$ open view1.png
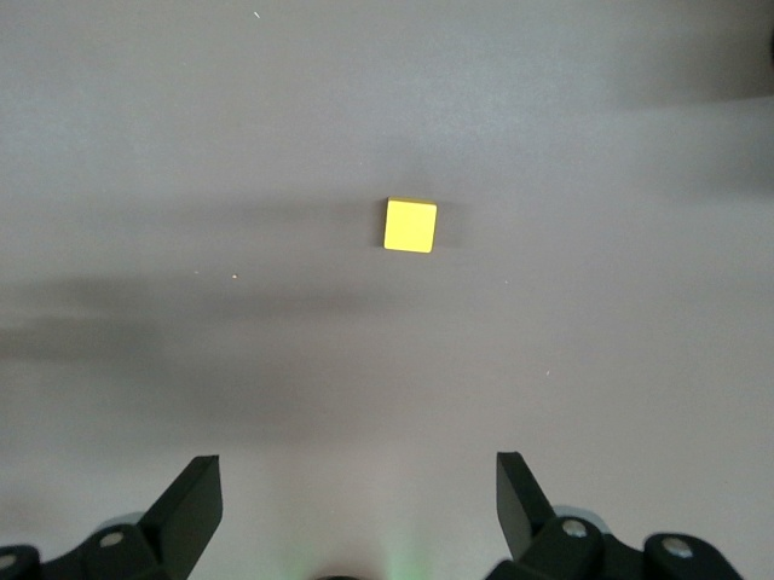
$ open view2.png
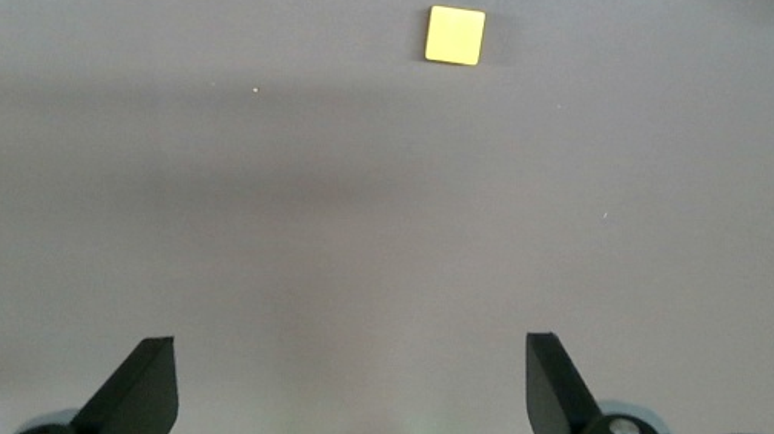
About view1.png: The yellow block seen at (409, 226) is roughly 5 cm across.
